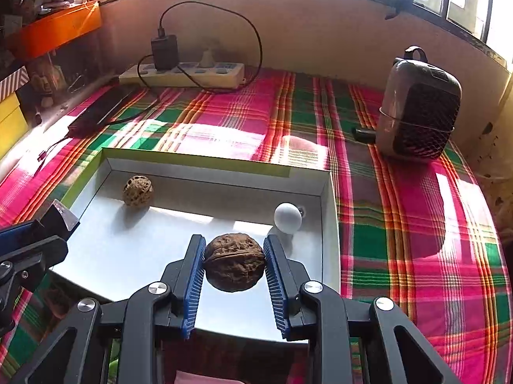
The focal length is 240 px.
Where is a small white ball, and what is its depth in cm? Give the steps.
Pixel: (288, 219)
Edges: (274, 218), (302, 218)
Apparent span = 302 - 274 = 28 px
Real span ≈ 2.3 cm
Depth = focal length × real span / apparent span = 240 × 2.3 / 28 = 19.7 cm
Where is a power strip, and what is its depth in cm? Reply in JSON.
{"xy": [224, 74], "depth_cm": 38.9}
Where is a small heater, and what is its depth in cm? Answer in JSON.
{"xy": [419, 110], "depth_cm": 20.4}
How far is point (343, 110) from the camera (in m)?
0.355
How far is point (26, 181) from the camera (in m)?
0.260
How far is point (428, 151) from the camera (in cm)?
23.4
